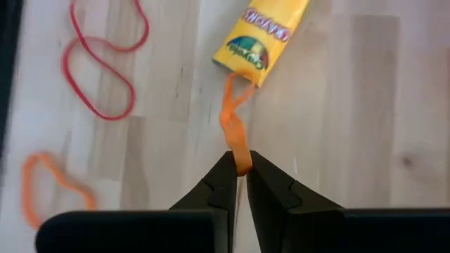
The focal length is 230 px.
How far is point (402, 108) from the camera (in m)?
0.14
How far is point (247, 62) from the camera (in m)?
0.14
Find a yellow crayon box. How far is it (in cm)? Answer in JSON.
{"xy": [249, 53], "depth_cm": 13.7}
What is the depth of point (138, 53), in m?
0.17
